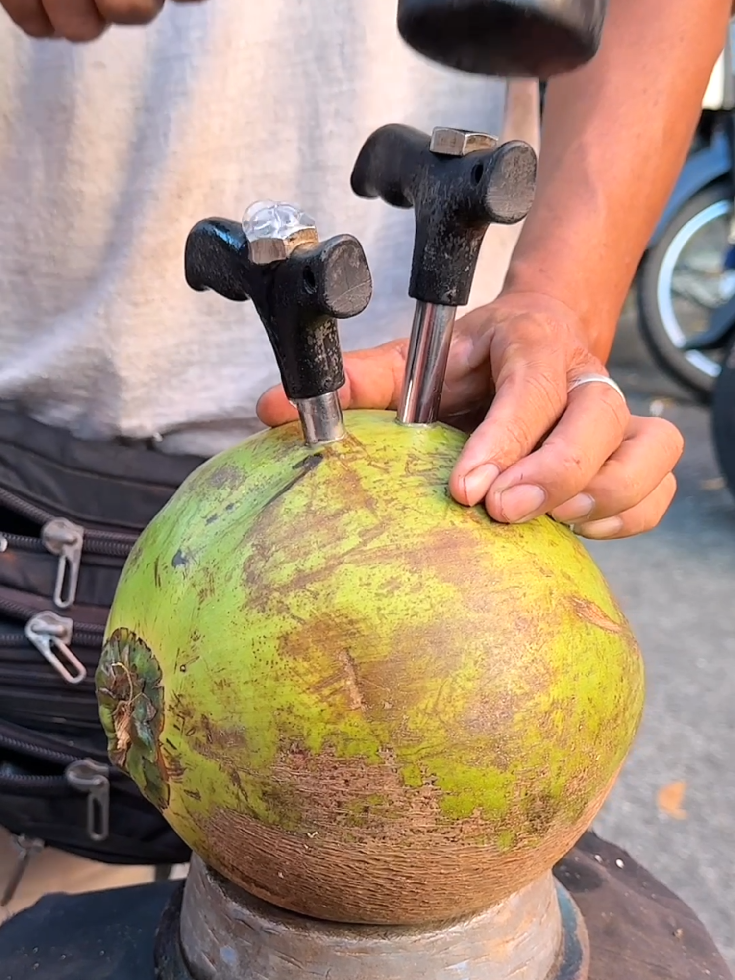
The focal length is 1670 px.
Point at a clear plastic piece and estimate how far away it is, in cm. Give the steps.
Position in the image: (274, 221)
Endpoints: (242, 221), (313, 220)
Span in the image = √((313 − 242)² + (221 − 220)²) = 71 px
True span ≈ 2.4 cm
Depth = focal length × true span ÷ span in the image = 1670 × 2.4 ÷ 71 = 56.5 cm
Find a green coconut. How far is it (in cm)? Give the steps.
Position in the image: (363, 678)
Endpoints: (124, 568), (606, 792)
Span in the image = √((606 − 124)² + (792 − 568)²) = 532 px
True span ≈ 18.0 cm
Depth = focal length × true span ÷ span in the image = 1670 × 18.0 ÷ 532 = 56.5 cm
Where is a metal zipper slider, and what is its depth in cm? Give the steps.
Position in the image: (67, 557)
Endpoints: (61, 517), (66, 608)
Span in the image = √((66 − 61)² + (608 − 517)²) = 91 px
True span ≈ 4.2 cm
Depth = focal length × true span ÷ span in the image = 1670 × 4.2 ÷ 91 = 77.1 cm
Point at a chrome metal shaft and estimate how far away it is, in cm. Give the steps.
Position in the image: (426, 363)
Endpoints: (415, 424), (436, 306)
Span in the image = √((436 − 415)² + (424 − 306)²) = 120 px
True span ≈ 4.4 cm
Depth = focal length × true span ÷ span in the image = 1670 × 4.4 ÷ 120 = 61.2 cm
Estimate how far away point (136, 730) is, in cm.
58.9
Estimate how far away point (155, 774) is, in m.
0.59
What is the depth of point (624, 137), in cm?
77.7
